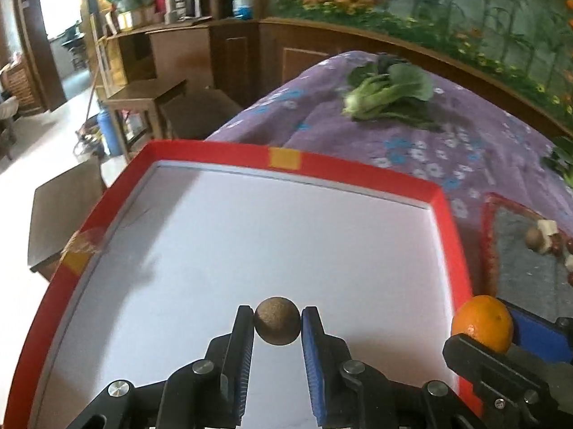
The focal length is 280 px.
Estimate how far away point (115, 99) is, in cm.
106.1
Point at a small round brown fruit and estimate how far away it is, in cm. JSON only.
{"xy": [278, 326], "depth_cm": 11.3}
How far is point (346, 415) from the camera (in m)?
0.066
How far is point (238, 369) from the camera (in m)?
0.079
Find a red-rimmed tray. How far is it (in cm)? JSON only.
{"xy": [374, 173], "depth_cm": 21.3}
